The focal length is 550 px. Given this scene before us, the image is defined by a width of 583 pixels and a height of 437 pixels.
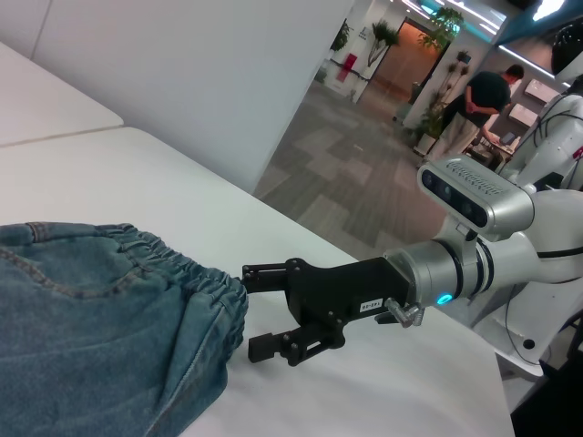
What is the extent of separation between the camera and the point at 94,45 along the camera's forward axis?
0.79 m

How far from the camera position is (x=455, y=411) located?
0.52 m

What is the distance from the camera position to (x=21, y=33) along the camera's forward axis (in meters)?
0.80

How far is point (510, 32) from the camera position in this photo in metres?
5.47

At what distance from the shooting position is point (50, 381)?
312mm

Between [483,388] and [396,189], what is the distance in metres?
3.57

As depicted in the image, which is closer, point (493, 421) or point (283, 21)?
point (493, 421)

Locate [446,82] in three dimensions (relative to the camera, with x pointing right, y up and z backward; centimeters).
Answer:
(166.4, 143.9, -577.2)

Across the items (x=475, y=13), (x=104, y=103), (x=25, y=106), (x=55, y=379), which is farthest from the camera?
(x=475, y=13)

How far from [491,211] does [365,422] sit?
0.630 ft

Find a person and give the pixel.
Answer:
(484, 96)

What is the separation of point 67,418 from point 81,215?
0.24m

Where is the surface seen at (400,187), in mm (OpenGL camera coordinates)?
(870, 261, -4211)

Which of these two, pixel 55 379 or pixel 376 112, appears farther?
pixel 376 112

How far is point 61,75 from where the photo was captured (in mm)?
809

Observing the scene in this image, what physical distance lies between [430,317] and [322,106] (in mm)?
4716

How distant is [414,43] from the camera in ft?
18.77

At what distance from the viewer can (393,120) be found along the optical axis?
6.00m
